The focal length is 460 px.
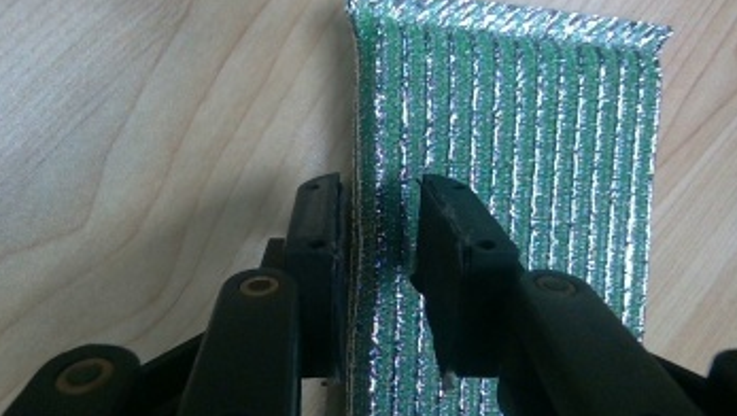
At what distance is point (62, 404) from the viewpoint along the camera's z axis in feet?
0.166

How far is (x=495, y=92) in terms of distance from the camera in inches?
4.39

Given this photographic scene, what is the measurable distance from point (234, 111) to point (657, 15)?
5.23 inches

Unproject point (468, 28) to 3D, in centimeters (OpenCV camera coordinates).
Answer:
(2.3, -4.2, 10.9)

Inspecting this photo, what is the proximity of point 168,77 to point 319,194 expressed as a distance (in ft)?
0.168

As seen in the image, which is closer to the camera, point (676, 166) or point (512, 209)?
point (512, 209)

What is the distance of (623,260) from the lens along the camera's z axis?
0.128 meters

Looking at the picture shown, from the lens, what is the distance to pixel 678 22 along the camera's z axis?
15.0 centimetres

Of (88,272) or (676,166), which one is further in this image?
(676,166)

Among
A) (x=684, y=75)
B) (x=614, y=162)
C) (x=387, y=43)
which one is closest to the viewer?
(x=387, y=43)

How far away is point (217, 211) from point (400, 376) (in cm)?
6.0

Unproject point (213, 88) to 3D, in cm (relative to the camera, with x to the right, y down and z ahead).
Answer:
(-3.9, -3.0, 11.2)

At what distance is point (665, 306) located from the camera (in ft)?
0.520

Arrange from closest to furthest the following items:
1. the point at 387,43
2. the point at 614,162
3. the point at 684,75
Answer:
the point at 387,43 < the point at 614,162 < the point at 684,75

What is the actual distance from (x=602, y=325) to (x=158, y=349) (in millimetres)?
100

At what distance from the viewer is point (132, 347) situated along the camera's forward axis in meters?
0.112

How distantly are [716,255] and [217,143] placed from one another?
0.544 feet

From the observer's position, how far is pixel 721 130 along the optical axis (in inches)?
6.25

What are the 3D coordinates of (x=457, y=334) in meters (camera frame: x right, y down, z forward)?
(0.014, 0.021, 0.077)

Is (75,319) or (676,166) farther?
(676,166)

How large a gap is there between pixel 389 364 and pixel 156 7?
101mm

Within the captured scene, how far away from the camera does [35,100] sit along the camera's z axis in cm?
10.1

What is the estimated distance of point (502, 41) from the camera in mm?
112
